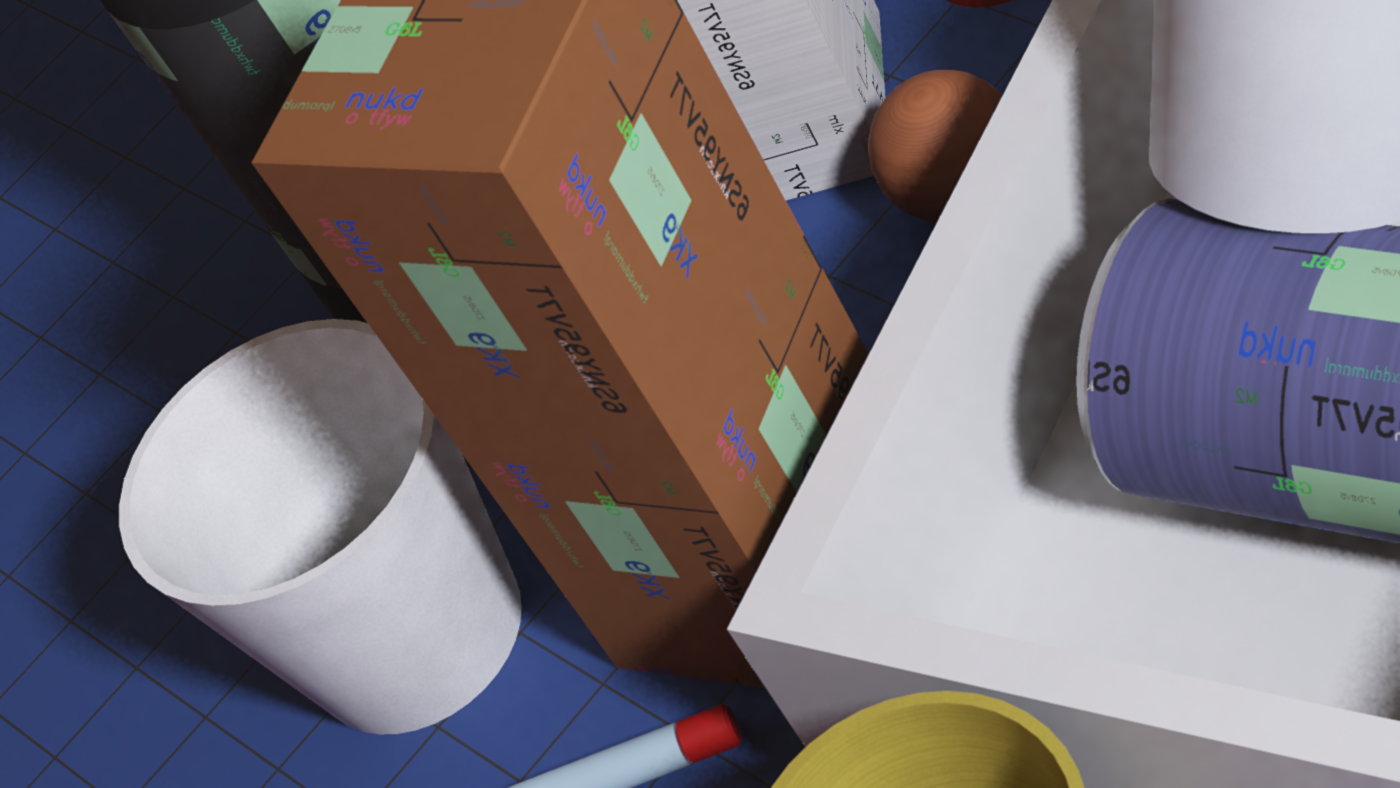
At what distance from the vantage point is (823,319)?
76.8 centimetres

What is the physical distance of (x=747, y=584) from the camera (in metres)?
0.754

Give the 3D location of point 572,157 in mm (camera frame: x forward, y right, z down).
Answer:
(663, -27, -51)

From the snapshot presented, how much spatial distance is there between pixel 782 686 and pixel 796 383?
0.077m

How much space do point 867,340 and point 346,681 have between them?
0.173 meters

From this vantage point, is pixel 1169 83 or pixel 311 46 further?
pixel 311 46

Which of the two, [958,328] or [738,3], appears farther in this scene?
[738,3]

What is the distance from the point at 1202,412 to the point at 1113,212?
0.372ft

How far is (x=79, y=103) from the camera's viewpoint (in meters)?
1.064

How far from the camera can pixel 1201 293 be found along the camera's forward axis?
2.376ft

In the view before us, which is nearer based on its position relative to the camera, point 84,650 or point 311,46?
point 311,46

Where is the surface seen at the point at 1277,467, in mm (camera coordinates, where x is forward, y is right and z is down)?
(717, 134, 17)

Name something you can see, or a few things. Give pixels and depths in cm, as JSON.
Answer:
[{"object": "box", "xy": [579, 291], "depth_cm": 66.9}, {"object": "cup", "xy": [296, 498], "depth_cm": 85.2}]

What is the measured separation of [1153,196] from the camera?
33.11 inches

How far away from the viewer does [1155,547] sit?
77.6 cm

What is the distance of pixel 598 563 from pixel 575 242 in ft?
0.429

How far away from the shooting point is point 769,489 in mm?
750

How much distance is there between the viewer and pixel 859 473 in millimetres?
731
